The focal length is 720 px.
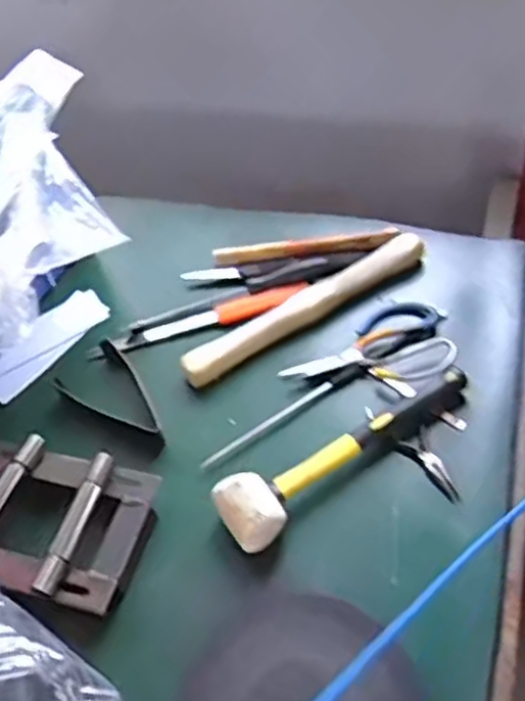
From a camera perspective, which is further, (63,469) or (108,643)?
(63,469)

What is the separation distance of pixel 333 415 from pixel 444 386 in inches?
4.92

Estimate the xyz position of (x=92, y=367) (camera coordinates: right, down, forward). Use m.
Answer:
(-0.195, 0.018, 0.850)

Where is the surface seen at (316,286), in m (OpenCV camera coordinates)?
(0.068, -0.080, 0.892)

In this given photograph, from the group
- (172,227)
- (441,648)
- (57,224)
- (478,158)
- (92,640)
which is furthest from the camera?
(478,158)

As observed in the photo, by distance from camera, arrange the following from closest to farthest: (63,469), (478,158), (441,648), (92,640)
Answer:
(441,648) < (92,640) < (63,469) < (478,158)

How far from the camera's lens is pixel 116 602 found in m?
0.678

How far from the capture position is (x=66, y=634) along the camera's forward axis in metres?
0.658

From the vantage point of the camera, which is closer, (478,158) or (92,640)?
(92,640)

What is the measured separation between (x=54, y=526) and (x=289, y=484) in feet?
0.750

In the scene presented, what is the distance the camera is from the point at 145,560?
2.303ft

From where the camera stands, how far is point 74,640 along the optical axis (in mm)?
657

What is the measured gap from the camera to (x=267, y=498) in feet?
2.248

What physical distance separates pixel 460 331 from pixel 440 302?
1.97 inches

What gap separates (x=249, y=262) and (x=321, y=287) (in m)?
0.104

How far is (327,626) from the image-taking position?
2.026ft

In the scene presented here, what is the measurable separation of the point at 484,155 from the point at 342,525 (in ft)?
3.108

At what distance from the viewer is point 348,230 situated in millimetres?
954

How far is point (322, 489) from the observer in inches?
28.09

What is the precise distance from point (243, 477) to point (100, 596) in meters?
0.162

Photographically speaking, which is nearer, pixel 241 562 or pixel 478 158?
pixel 241 562

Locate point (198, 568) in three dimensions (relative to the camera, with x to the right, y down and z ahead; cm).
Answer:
(-5.8, 20.3, 69.3)

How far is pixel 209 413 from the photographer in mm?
803
